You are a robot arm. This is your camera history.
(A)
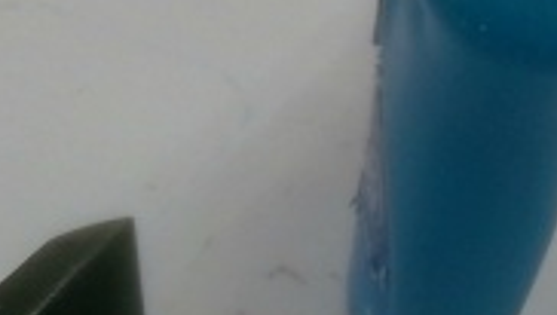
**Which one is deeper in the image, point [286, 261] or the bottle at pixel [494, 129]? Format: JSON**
{"estimate": "point [286, 261]"}

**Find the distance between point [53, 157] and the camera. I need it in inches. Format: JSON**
{"estimate_in": 11.6}

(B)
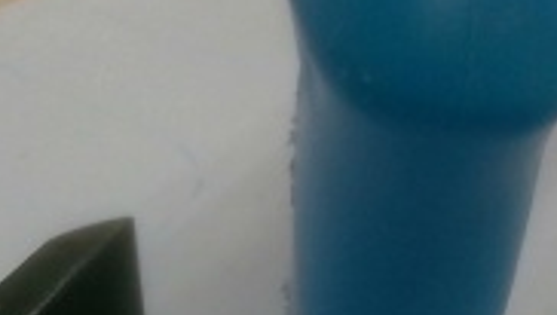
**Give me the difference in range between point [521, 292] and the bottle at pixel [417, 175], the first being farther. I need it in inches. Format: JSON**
{"estimate_in": 5.6}

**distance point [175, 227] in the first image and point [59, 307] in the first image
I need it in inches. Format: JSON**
{"estimate_in": 7.4}

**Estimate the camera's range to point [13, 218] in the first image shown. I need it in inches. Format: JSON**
{"estimate_in": 10.7}

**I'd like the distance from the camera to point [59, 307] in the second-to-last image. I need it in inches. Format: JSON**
{"estimate_in": 3.1}

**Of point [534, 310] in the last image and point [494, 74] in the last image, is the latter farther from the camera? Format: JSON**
{"estimate": false}

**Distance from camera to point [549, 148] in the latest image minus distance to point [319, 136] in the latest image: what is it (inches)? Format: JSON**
{"estimate_in": 7.9}

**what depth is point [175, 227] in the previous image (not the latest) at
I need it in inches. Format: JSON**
{"estimate_in": 10.5}

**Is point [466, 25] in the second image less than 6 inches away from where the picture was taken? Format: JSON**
{"estimate": true}

